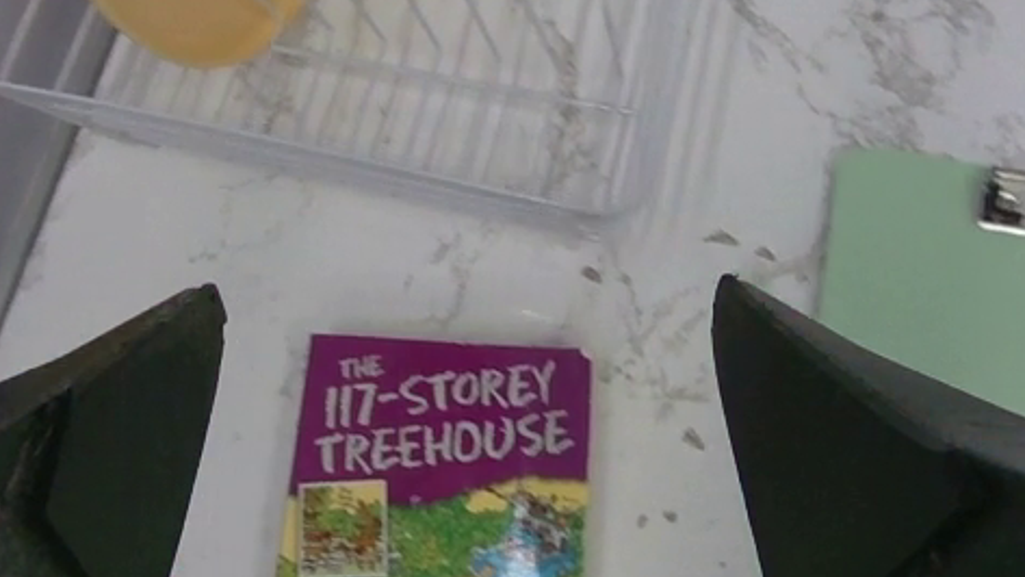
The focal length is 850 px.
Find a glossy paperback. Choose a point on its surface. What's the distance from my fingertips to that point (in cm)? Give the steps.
Where the fingertips would meet: at (464, 306), depth ≈ 14.9 cm
Glossy paperback: at (436, 534), depth ≈ 34.7 cm
Forward = object depth - fingertip depth = 34.7 - 14.9 = 19.8 cm
Right of the fingertips ≈ -1.4 cm
Down from the fingertips ≈ 11.8 cm
Straight-line distance = sqrt(forward^2 + right^2 + down^2) = sqrt(19.8^2 + (-1.4)^2 + 11.8^2) = 23.1 cm
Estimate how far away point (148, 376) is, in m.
0.114
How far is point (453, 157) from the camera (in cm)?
42.7
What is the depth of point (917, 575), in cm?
7.9
